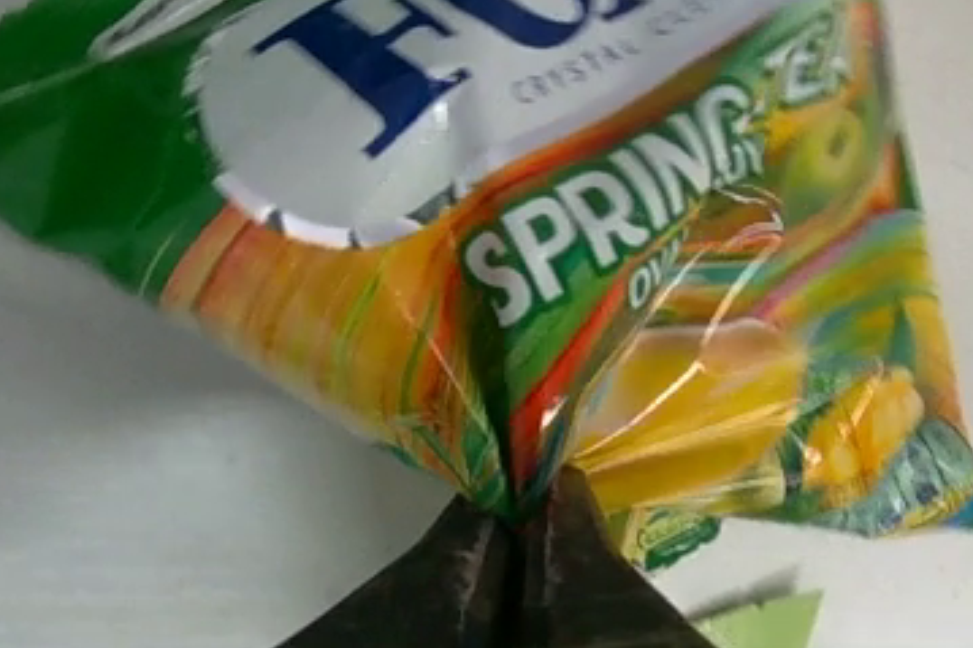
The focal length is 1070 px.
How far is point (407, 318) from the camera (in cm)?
11.0
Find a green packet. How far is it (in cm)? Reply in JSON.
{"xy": [472, 96], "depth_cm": 10.9}
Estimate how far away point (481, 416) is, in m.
0.115
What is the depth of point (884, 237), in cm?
14.9
